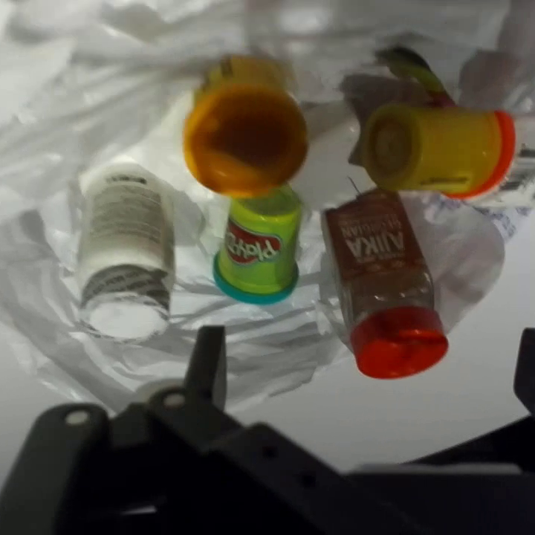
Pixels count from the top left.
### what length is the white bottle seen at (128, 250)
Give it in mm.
I'd guess 91mm.

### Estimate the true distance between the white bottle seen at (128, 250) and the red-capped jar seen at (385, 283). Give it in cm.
I'd say 12.1cm.

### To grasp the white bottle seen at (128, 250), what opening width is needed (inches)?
Approximately 1.7in.

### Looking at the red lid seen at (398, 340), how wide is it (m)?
Probably around 0.041m.

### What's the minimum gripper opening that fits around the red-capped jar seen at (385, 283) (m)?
It's about 0.045m across.

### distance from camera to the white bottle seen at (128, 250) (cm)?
The camera is 24.5cm from the white bottle seen at (128, 250).

